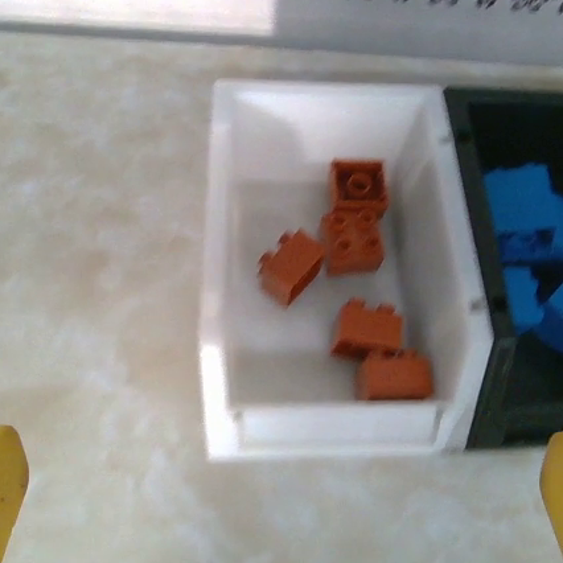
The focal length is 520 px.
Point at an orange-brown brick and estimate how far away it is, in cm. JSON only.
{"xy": [389, 374], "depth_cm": 25.4}
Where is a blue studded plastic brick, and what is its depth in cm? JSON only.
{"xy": [521, 286], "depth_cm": 27.6}
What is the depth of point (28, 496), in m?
0.253
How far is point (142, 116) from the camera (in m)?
0.353
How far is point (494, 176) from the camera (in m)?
0.281
